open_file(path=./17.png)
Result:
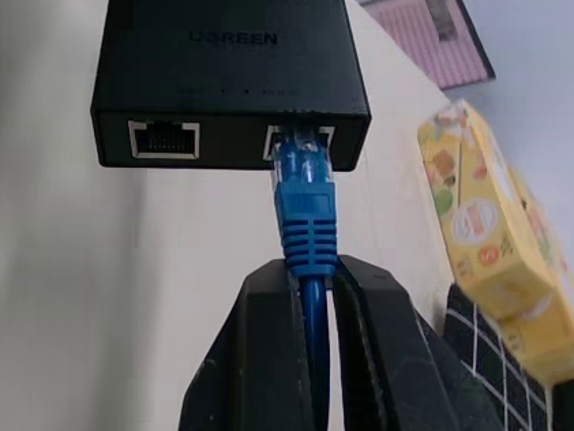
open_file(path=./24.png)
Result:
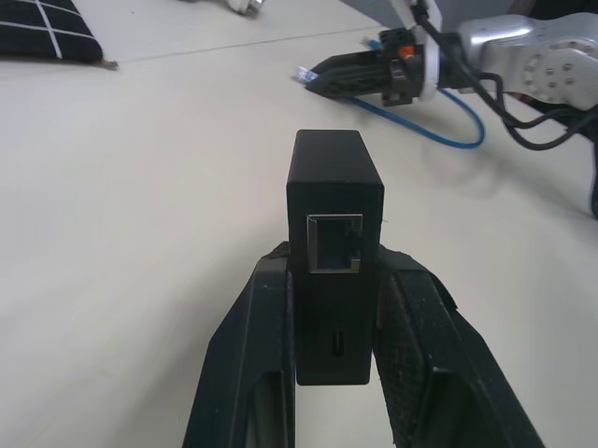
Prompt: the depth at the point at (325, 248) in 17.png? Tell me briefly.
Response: Looks like 3.8 in.

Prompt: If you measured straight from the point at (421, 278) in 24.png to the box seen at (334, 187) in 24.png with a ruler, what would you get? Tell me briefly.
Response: roughly 1.0 in

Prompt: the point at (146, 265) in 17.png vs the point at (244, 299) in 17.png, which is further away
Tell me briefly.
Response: The point at (146, 265) in 17.png is the more distant one.

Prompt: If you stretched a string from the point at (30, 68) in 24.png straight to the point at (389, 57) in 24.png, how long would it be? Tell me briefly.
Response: About 10.6 in apart.

